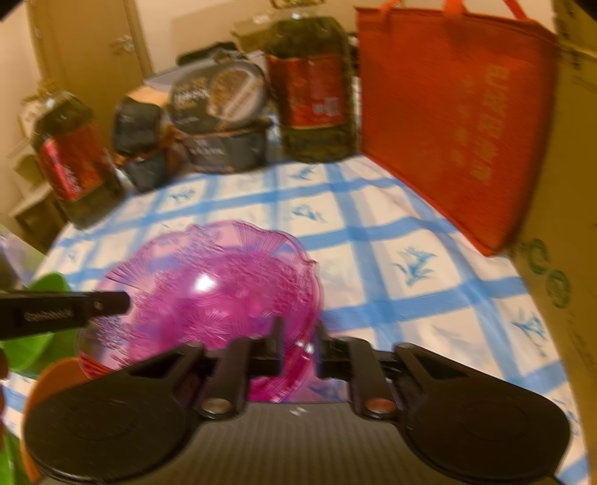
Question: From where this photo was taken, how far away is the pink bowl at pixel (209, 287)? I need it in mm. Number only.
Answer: 218

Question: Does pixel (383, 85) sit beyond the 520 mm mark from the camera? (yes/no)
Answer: no

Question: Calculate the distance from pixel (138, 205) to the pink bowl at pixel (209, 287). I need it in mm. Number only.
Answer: 389

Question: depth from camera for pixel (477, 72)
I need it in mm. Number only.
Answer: 192

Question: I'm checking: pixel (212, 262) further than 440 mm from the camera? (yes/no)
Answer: no

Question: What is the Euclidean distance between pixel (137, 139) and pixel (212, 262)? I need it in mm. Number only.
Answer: 390

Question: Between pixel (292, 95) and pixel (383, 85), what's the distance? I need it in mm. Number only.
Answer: 158

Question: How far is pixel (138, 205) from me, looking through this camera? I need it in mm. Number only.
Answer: 488

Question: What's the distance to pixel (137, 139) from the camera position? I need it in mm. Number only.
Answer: 433

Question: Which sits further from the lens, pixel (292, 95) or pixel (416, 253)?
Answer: pixel (292, 95)

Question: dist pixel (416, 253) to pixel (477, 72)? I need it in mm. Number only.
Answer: 223

